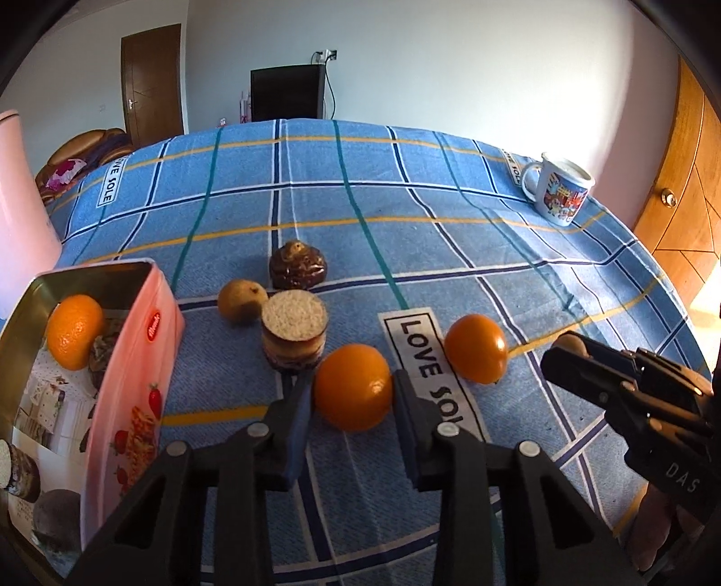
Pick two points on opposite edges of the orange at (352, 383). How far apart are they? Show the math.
True span ~ 3.8 cm
Endpoints: (352, 343), (352, 432)
Apparent span = 432 - 343 = 89 px
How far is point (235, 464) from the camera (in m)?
0.061
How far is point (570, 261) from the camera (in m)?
0.251
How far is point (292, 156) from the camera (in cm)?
28.5
